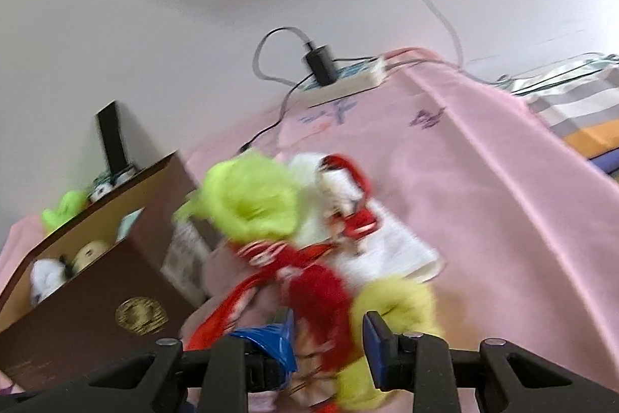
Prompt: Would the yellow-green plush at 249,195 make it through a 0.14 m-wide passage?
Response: yes

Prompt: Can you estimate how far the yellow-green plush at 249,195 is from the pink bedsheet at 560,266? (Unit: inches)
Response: 8.4 in

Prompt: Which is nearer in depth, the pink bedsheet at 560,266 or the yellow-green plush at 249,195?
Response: the pink bedsheet

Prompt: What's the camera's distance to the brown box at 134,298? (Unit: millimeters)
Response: 274 mm

